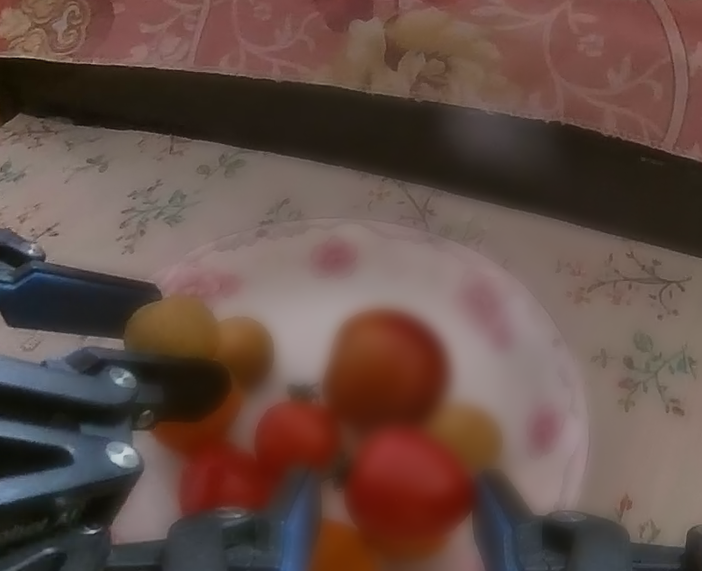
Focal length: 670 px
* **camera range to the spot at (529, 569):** 0.091 meters
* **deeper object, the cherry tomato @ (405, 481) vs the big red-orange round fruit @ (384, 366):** the big red-orange round fruit
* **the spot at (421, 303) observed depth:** 0.262 meters
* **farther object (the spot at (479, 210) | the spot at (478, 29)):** the spot at (479, 210)
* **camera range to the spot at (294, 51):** 0.318 meters
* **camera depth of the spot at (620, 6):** 0.240 meters
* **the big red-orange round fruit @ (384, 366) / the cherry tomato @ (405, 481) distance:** 0.079 meters
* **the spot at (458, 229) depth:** 0.312 meters
